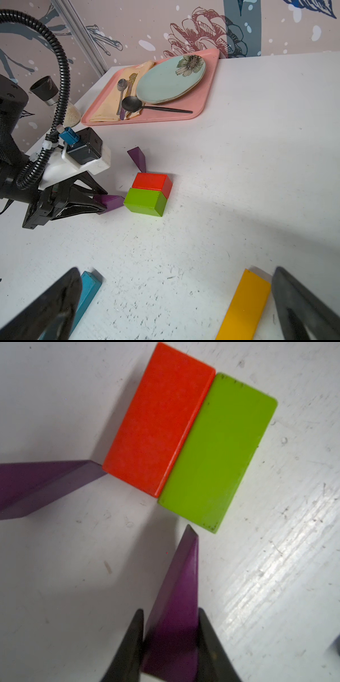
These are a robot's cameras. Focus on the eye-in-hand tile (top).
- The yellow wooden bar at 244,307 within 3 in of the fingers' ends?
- nope
